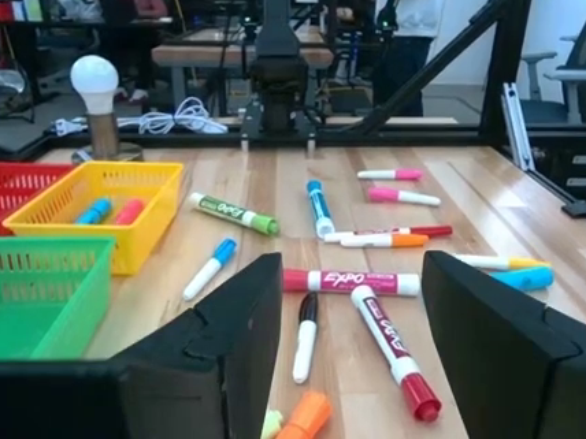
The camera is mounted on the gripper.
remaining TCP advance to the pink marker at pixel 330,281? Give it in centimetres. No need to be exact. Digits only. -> 23
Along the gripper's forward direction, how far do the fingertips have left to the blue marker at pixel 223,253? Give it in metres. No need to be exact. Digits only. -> 0.27
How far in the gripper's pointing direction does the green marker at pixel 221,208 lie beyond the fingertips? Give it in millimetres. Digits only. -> 362
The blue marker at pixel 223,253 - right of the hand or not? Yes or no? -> no
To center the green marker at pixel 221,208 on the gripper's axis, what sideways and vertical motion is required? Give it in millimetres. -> left: 117 / down: 124
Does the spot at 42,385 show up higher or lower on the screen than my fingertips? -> lower
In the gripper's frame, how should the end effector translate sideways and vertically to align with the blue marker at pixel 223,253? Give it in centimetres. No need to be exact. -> left: 10 / down: 14
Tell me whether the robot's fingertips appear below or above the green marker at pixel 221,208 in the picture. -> below
